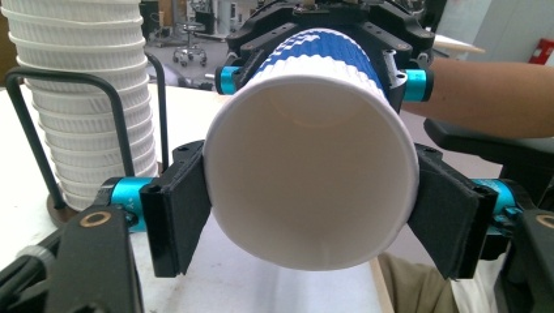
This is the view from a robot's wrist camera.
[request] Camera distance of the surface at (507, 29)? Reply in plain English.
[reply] 342.7 cm.
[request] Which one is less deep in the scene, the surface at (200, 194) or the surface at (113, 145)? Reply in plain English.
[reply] The surface at (200, 194), it seems.
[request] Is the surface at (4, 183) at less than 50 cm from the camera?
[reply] yes
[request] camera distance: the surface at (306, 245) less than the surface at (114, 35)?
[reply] yes
